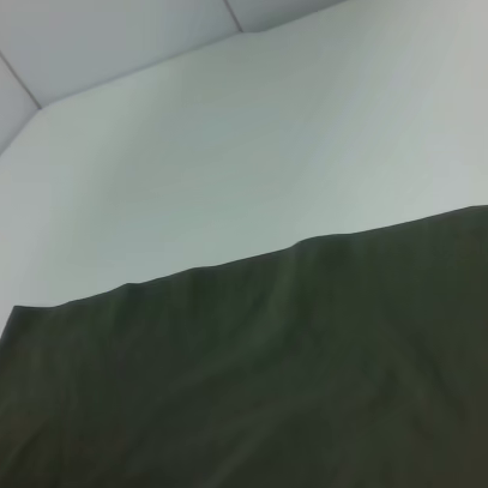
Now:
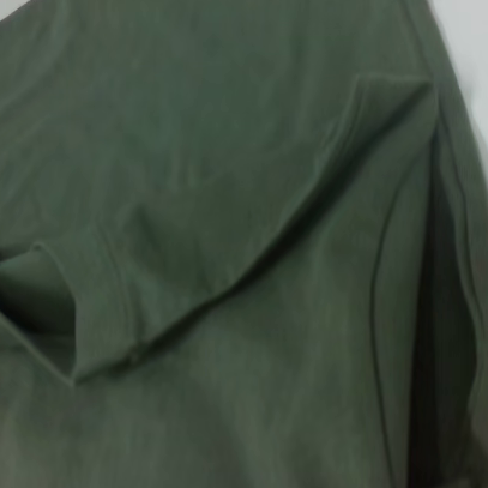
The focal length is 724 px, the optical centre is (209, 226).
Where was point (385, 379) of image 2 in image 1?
out of view
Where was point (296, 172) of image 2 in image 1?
out of view
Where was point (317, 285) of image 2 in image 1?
out of view
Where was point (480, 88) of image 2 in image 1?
out of view
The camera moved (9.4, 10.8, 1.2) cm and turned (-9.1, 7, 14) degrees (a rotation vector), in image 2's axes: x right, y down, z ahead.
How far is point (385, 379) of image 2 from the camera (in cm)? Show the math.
Same point in image 1: out of view, so can't triangulate
Depth by eye ≈ 22.4 cm
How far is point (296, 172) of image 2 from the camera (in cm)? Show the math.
Same point in image 1: out of view, so can't triangulate
Depth by eye ≈ 29.0 cm
